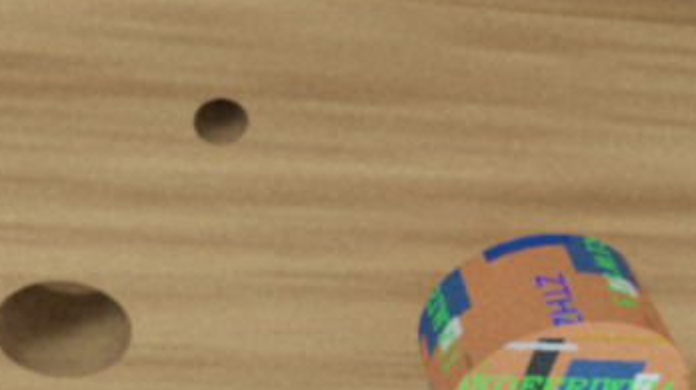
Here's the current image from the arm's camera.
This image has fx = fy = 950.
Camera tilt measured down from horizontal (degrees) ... 52°
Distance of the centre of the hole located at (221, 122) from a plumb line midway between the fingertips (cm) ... 2.9 cm
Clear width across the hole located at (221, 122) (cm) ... 0.9 cm
